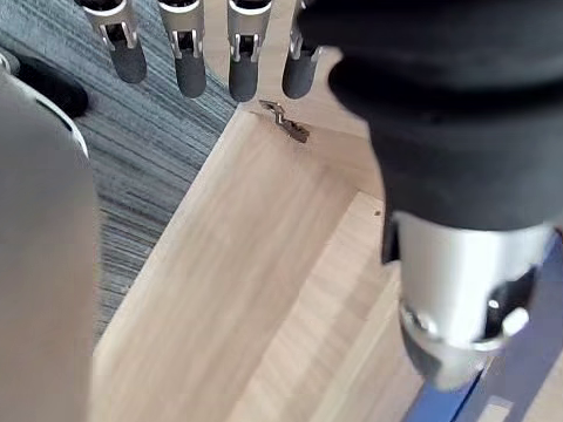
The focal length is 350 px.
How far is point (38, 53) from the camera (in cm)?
53.5
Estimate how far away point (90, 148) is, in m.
0.602
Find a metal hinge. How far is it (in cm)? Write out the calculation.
Position in the image: (298, 133)
Edges: (261, 99), (307, 141)
Size in the image = sqrt((307 - 261)**2 + (141 - 99)**2) = 62 px
Actual size ~ 10.7 cm
Depth = focal length * actual size / size in the image = 350 * 10.7 / 62 = 60.4 cm
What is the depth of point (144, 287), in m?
0.653
